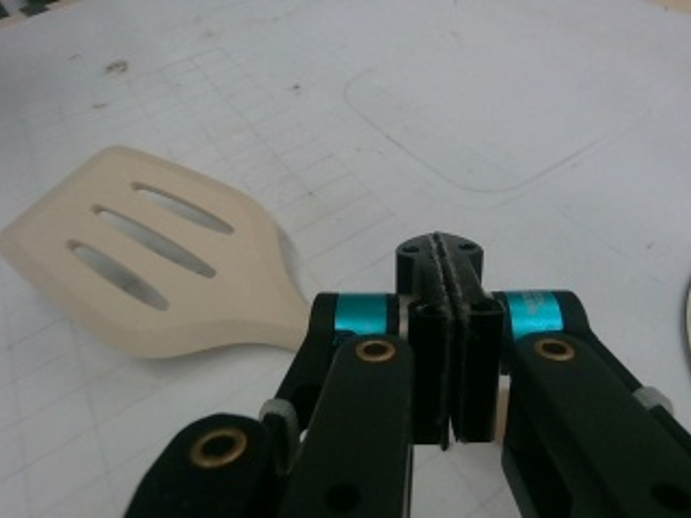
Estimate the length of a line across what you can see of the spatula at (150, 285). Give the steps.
Actual size ≈ 7.8 cm
Edges: (123, 348), (200, 175)
Size in the image = √((200 - 123)² + (348 - 175)²) = 189 px
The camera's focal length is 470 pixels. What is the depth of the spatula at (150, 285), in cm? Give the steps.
Distance = focal length × actual size / size in the image = 470 × 7.8 / 189 = 19.4 cm
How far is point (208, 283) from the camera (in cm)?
17.8
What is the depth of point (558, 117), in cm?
25.4
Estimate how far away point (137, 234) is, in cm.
22.8
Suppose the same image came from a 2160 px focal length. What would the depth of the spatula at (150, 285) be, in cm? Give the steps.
Distance = focal length × actual size / size in the image = 2160 × 7.8 / 189 = 89.1 cm
